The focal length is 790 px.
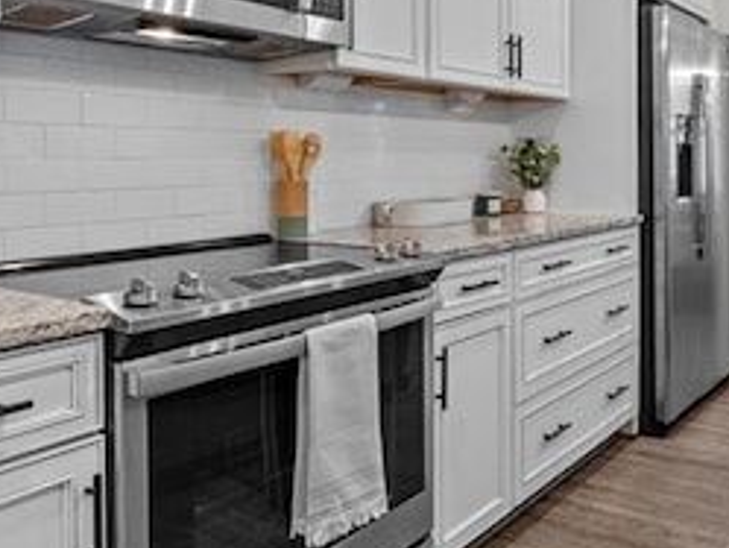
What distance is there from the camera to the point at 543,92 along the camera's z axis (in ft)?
9.67

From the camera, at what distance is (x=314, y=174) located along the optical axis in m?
2.60

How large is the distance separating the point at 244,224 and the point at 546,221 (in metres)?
1.10

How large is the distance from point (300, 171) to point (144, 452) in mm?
1118

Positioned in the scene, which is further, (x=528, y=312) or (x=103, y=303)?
(x=528, y=312)

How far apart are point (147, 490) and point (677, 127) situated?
240 centimetres

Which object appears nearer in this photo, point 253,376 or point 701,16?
point 253,376

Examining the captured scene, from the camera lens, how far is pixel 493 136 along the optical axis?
128 inches

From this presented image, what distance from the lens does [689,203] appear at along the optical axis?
10.4 ft

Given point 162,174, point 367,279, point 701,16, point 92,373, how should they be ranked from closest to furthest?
point 92,373, point 367,279, point 162,174, point 701,16

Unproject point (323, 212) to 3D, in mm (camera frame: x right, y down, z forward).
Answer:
(-110, -208, 2643)

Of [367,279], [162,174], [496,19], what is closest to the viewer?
[367,279]

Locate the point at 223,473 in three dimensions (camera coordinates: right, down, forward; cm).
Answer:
(-23, 35, 166)

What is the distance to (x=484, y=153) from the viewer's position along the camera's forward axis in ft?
10.5

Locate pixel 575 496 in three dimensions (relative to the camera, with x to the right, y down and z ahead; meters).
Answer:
(0.73, 0.74, 2.75)

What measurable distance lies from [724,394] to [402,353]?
2.28m

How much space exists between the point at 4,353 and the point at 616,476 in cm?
216

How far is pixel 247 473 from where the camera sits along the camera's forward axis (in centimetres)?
171

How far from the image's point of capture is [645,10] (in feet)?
9.64

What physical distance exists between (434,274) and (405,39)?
2.56 ft

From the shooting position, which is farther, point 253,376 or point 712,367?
point 712,367

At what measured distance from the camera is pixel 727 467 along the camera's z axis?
9.30 ft

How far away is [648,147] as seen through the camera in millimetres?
3002
